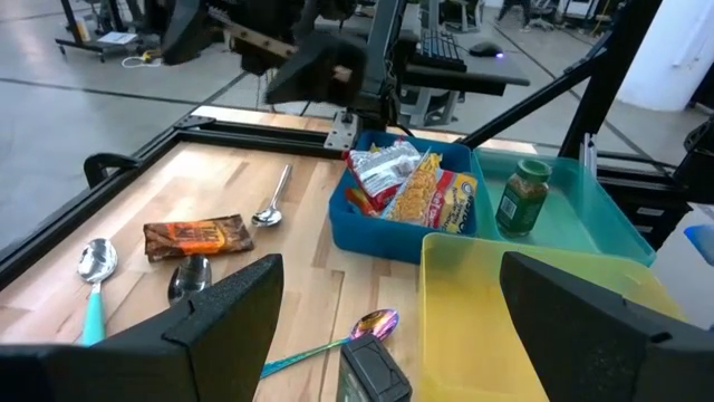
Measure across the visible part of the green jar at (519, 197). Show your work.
Actual size: about 5.6 cm
Opposite edges: (504, 191), (542, 206)
Size in the image = sqrt((542 - 504)^2 + (206 - 191)^2) = 41 px
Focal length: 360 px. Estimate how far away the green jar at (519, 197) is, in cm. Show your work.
Distance from the camera = focal length * actual size / size in the image = 360 * 5.6 / 41 = 49.2 cm
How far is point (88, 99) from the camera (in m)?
3.051
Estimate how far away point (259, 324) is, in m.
0.087
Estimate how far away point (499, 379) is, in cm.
34.9
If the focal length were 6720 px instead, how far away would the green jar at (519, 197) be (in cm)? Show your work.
Distance from the camera = focal length * actual size / size in the image = 6720 * 5.6 / 41 = 917.9 cm
